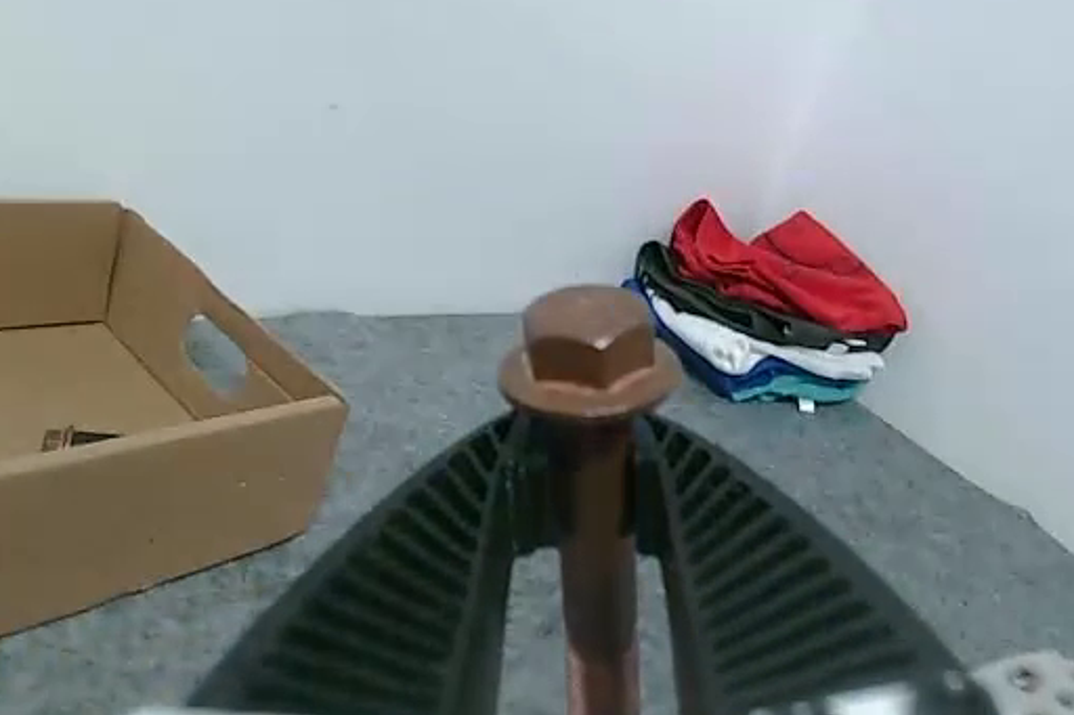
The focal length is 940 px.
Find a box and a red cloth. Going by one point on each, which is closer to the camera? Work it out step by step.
Box: pixel (189, 474), depth ~ 33.1 cm
Red cloth: pixel (796, 269), depth ~ 75.8 cm
Depths: 33.1 < 75.8
Closer: box
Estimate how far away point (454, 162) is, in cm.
60.2
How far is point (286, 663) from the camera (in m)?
0.08
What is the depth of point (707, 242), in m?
0.77
